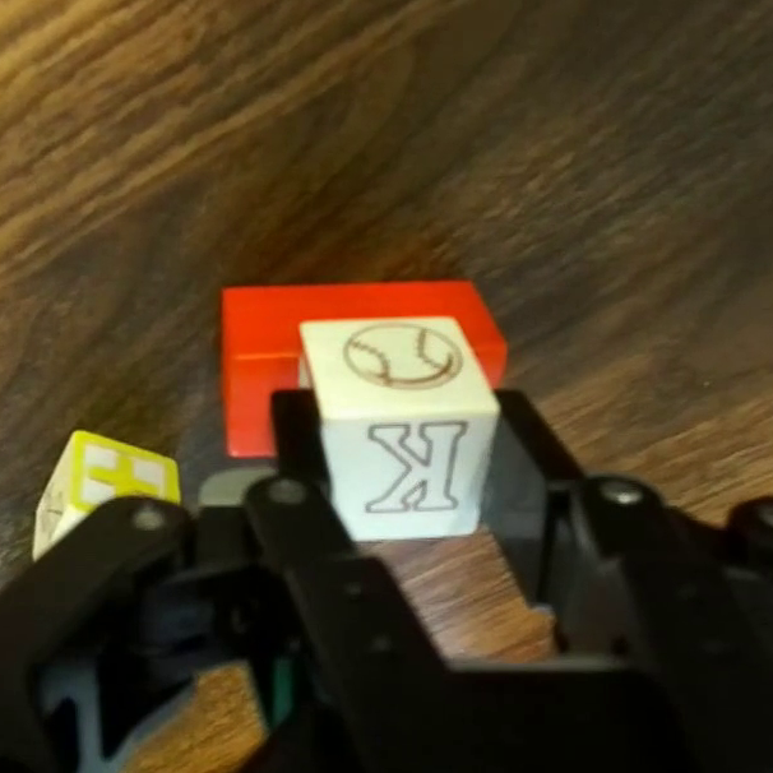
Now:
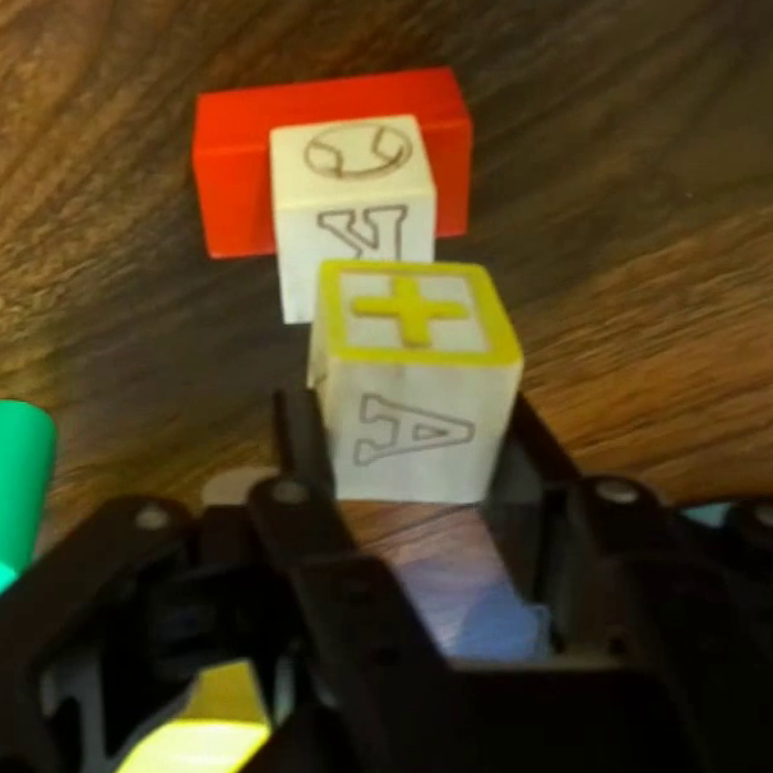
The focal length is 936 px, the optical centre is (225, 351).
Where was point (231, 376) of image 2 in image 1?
hidden
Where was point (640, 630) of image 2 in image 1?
on the gripper
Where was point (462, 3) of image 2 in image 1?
[488, 230]
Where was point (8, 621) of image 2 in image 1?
on the gripper
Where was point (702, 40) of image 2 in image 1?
[713, 251]
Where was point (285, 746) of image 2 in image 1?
on the gripper
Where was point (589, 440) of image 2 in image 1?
hidden
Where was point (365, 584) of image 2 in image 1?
on the gripper
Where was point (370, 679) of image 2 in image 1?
on the gripper
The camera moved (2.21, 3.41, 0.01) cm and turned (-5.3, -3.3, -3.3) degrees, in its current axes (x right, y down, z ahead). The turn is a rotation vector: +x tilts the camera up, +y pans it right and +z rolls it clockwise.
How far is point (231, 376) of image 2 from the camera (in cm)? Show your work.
In image 1: hidden, so can't triangulate
Estimated depth ~ 28.4 cm
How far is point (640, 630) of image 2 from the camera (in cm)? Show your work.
In image 1: it moves with the camera, so can't triangulate
Estimated depth ~ 9.2 cm
